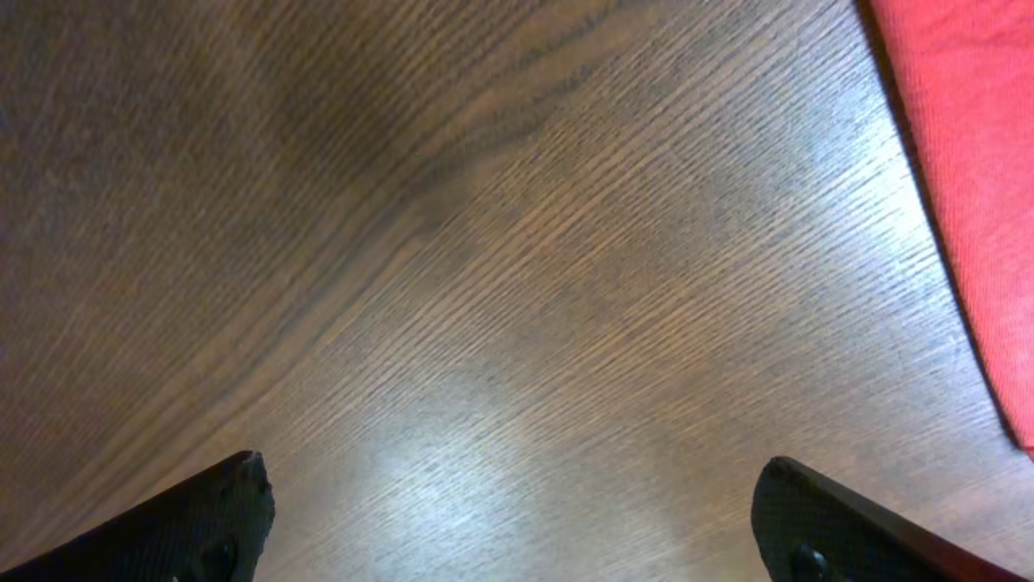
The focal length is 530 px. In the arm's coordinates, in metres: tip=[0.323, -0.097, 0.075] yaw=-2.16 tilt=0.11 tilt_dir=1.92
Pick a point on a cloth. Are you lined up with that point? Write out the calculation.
Cloth: pixel (960, 41)
Where the gripper would land: (531, 266)
Offset right in the picture ≈ 0.101 m
Offset up in the picture ≈ 0.068 m
Picture right, in the arm's axes = (cos(yaw), sin(yaw)) = (cos(-2.16), sin(-2.16)) = (-0.556, -0.831)
Picture up, in the arm's axes = (-sin(yaw), cos(yaw)) = (0.831, -0.556)
Move = offset right × picture right + offset up × picture up = 0.101 × (-0.556, -0.831) + 0.068 × (0.831, -0.556) = (0.000, -0.122) m
New position = tip + move = (0.323, -0.097) + (0.000, -0.122) = (0.323, -0.219) m
Length of the move = √(0.000² + (-0.122)²) = 0.122 m
Lined up (within 0.02 m)? 0.122 ≥ 0.02, so no
